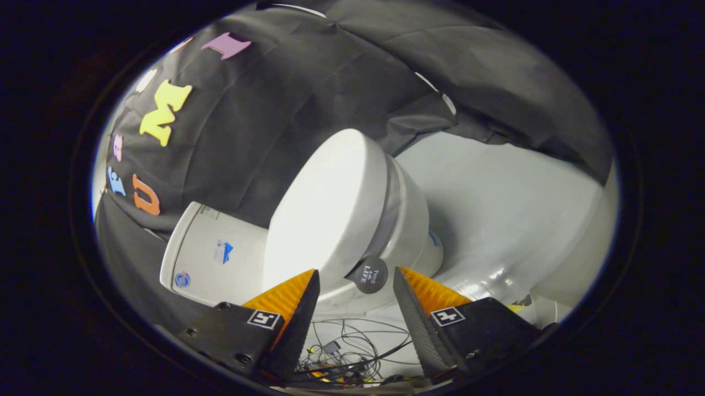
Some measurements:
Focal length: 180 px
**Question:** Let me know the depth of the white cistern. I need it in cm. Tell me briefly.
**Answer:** The scene depth at the white cistern is 37.4 cm.

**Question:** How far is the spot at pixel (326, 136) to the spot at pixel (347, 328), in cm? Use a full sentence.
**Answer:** The vector from the spot at pixel (326, 136) to the spot at pixel (347, 328) has a length of 97.1 cm.

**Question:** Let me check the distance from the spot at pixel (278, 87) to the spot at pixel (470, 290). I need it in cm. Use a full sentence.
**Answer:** The distance of the spot at pixel (278, 87) from the spot at pixel (470, 290) is about 105.1 cm.

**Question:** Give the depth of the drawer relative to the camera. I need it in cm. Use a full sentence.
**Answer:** I'd need a view that shows the drawer, and this one doesn't.

